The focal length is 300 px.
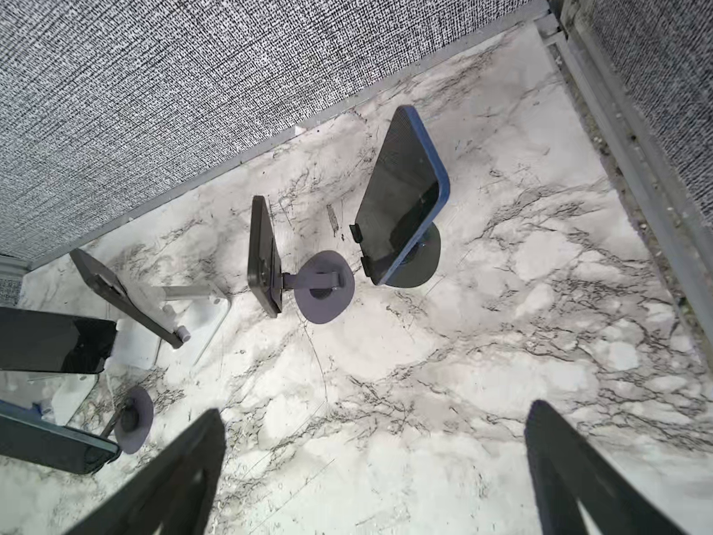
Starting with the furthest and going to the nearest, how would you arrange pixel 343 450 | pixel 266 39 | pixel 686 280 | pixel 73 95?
1. pixel 73 95
2. pixel 266 39
3. pixel 343 450
4. pixel 686 280

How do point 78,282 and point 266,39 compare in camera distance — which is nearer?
point 266,39

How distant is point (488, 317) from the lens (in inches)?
11.65

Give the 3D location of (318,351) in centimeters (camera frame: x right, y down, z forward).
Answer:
(-4.5, 9.3, 36.2)

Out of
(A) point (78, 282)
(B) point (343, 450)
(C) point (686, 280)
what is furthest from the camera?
(A) point (78, 282)

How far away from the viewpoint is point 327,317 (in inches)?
14.40

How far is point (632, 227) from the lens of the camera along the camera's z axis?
0.867 ft

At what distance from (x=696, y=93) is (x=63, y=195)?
914 mm

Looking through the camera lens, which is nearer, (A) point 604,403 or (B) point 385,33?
(A) point 604,403

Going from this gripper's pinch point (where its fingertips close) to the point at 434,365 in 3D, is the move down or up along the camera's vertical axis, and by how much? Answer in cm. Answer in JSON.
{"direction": "down", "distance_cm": 4.5}

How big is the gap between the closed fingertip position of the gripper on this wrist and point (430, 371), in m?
0.230

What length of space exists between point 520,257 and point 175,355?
481 mm

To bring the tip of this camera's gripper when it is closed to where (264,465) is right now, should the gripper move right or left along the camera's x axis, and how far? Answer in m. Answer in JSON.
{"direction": "left", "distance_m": 0.107}

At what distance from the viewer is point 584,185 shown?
0.285 m

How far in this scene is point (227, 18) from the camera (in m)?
0.346

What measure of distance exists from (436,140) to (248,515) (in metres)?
0.466

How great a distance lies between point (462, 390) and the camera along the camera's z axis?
0.292 metres

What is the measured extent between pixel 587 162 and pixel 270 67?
1.299 ft

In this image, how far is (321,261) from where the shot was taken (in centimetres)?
38.6

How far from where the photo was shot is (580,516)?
0.078 meters

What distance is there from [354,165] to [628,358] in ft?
1.108

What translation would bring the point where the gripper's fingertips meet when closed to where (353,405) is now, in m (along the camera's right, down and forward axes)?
(-0.002, 0.093, 0.235)

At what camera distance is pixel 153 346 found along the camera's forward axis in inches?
18.45

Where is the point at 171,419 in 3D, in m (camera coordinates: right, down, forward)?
(-0.261, 0.201, 0.431)

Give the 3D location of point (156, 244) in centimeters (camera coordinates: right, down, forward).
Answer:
(-35.7, -4.0, 53.4)

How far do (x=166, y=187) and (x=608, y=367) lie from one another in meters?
0.708

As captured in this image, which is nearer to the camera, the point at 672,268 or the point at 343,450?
the point at 672,268
